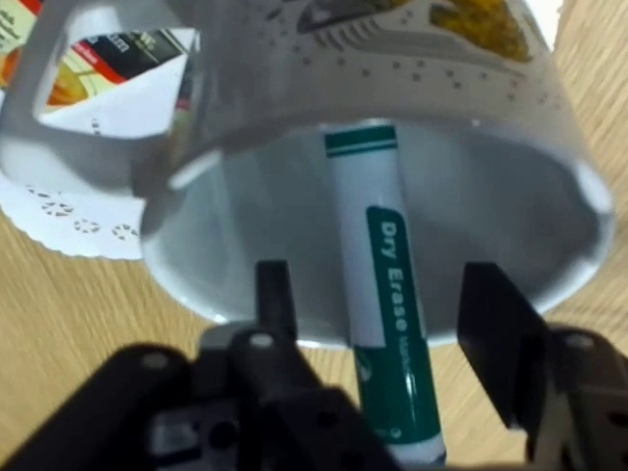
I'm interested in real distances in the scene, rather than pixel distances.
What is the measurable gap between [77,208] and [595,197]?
223mm

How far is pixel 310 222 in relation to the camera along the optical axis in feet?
0.616

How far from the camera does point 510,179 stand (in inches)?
6.33

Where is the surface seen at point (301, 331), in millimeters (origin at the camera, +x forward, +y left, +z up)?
(183, 3, -25)

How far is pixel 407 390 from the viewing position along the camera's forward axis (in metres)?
0.165

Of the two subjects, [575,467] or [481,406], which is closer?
[575,467]

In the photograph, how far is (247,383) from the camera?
0.361 feet

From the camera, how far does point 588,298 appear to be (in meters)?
0.359

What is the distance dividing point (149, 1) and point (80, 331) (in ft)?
0.946

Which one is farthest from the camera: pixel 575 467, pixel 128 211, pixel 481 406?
pixel 481 406

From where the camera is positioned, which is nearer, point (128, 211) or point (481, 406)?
point (128, 211)

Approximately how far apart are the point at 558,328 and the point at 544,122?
0.136 ft

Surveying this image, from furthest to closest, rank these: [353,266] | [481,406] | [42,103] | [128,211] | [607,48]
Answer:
[481,406]
[128,211]
[607,48]
[353,266]
[42,103]

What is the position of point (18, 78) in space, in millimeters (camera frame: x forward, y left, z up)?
(142, 61, 33)

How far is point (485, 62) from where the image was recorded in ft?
0.398

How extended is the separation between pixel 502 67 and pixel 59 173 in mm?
86

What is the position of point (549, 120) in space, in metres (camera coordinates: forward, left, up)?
(0.121, -0.038, 0.019)

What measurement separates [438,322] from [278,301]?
0.167ft

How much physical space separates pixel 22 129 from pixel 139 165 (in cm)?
2.4

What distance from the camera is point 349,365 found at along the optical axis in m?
0.441

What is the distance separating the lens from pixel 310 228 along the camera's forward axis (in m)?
0.187

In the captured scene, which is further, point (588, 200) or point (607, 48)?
point (607, 48)

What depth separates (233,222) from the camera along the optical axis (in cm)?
17.4
